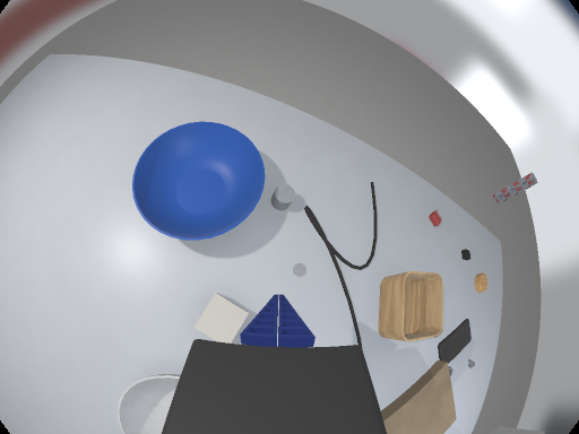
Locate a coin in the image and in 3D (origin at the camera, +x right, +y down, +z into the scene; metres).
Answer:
(300, 269), at (0.016, 0.080, 0.328)

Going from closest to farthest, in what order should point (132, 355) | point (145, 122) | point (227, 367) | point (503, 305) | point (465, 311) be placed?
1. point (227, 367)
2. point (132, 355)
3. point (145, 122)
4. point (465, 311)
5. point (503, 305)

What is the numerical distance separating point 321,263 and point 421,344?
28.0cm

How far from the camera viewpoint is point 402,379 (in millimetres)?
300

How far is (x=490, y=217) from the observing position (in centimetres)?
167.6

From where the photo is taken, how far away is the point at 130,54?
118.2 centimetres

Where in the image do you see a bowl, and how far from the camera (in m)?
[198,181], 0.330 m

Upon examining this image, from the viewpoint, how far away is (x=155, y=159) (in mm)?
287

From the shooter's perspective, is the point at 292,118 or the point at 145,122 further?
the point at 292,118

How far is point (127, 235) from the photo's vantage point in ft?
0.893

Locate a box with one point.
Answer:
[423,405]

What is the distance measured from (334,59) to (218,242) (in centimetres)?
225.4

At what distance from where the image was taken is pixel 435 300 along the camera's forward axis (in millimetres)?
326

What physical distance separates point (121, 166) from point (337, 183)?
1.318 feet

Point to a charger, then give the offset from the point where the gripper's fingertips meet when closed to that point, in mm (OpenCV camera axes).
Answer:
(435, 218), offset (350, -57, 281)

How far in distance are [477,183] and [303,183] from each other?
8.287ft

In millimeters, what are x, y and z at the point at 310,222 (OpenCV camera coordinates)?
(35, 8, 362)

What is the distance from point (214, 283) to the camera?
289 millimetres

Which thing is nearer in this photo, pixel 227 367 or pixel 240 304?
pixel 227 367

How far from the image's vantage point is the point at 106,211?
27.2cm

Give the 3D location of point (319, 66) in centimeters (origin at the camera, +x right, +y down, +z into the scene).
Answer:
(26.9, -135.5, 164.3)

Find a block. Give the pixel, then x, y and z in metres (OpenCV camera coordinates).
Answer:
[221, 319], at (-0.086, 0.129, 0.248)

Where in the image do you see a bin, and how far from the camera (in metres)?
[417,306], 0.358 metres
